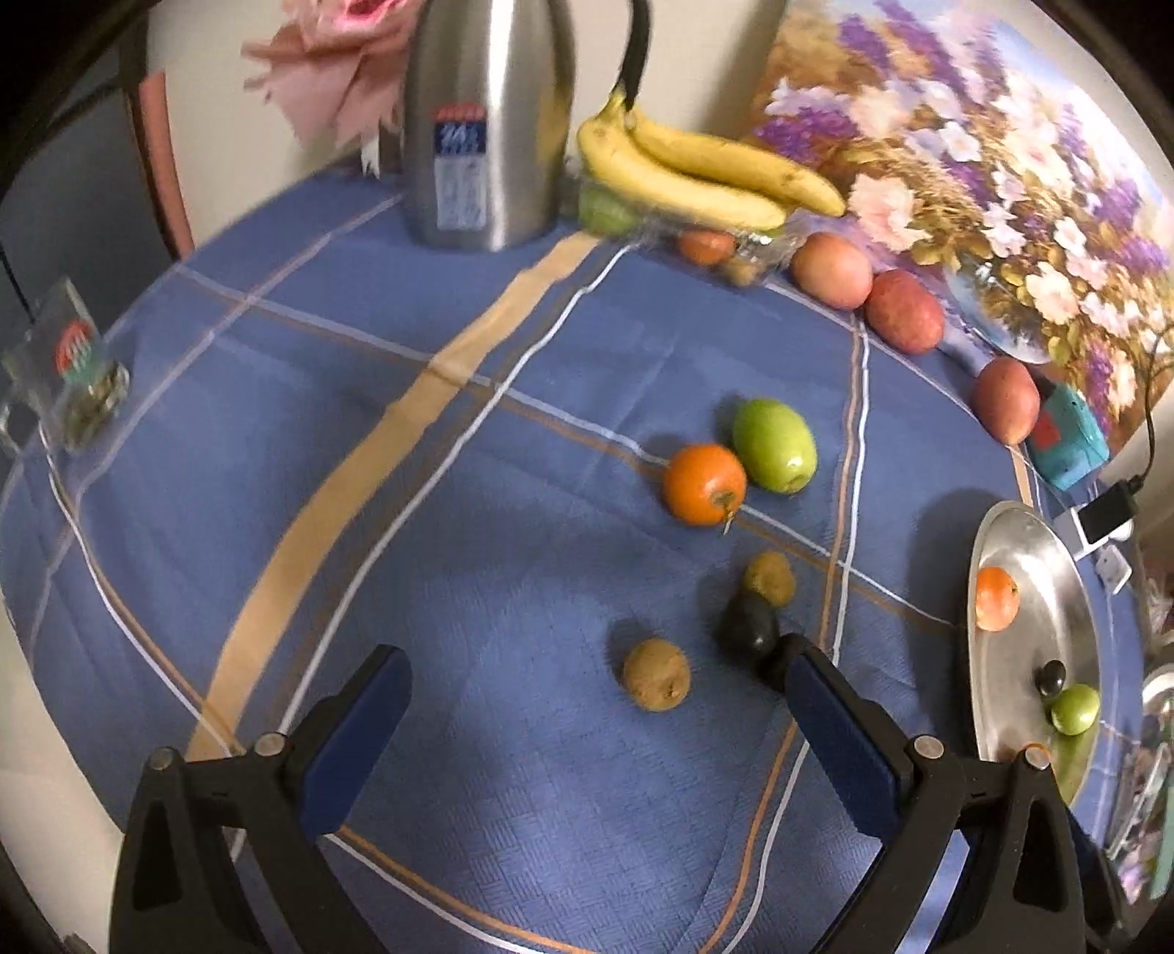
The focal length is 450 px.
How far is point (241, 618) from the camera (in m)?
0.15
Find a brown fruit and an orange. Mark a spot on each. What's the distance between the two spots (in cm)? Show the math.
Brown fruit: pixel (658, 680), depth ≈ 14.8 cm
Orange: pixel (703, 488), depth ≈ 17.9 cm
Gap in the image plane ≈ 7.2 cm
Depth gap = 17.9 − 14.8 = 3.1 cm
Distance = √(gap in the image plane² + depth gap²) = √(7.2² + 3.1²) = 7.8 cm
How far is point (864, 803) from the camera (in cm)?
6.1
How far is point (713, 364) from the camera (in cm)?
25.1
